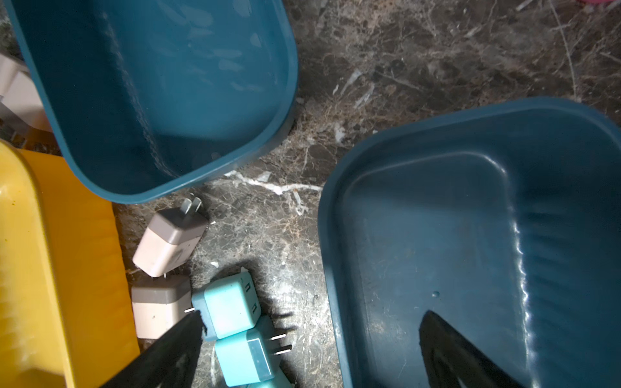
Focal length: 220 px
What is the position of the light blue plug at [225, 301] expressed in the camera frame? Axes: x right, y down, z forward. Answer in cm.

(-6.7, 7.9, 17.8)

